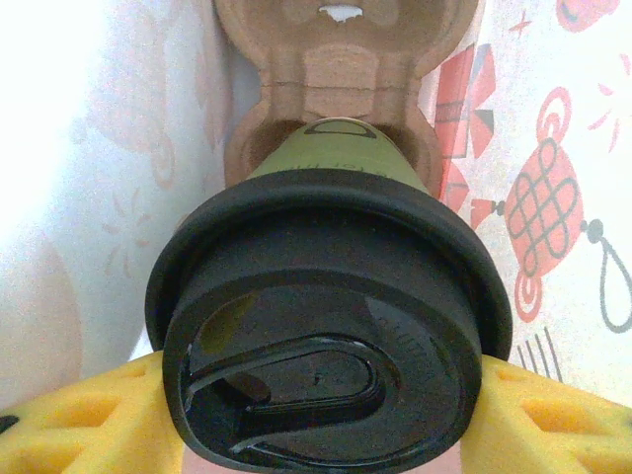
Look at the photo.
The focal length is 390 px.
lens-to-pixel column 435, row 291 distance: 67 millimeters
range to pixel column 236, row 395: 88 millimeters
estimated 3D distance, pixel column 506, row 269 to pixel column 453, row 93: 85 millimeters
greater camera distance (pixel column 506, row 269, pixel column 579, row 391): Pixel column 506, row 269
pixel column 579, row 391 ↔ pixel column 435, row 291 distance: 35 millimeters
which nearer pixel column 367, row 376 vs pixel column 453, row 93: Pixel column 367, row 376
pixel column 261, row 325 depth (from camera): 73 millimeters
